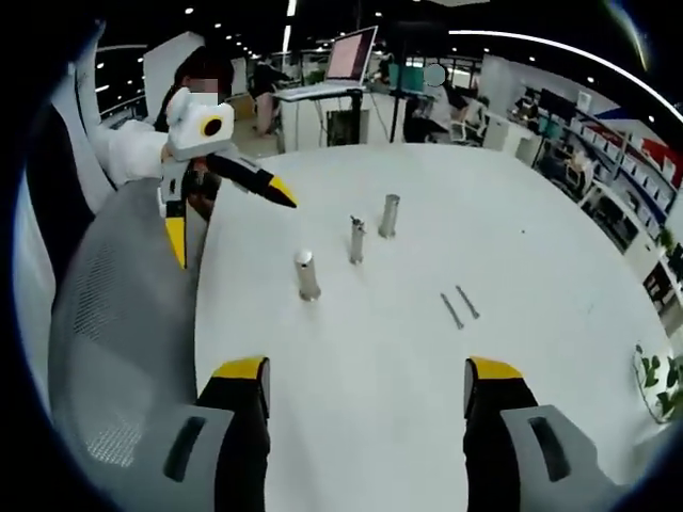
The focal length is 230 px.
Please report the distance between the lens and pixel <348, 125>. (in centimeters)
Maybe 233.9 centimeters.
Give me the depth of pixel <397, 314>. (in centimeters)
Pixel <397, 314> sits about 25.0 centimeters away.
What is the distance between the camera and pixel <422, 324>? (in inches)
Maybe 9.5 inches.
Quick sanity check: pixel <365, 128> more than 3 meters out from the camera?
No
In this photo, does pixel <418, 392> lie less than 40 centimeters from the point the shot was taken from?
Yes
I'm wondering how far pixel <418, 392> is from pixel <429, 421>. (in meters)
About 0.034 meters, straight-line.
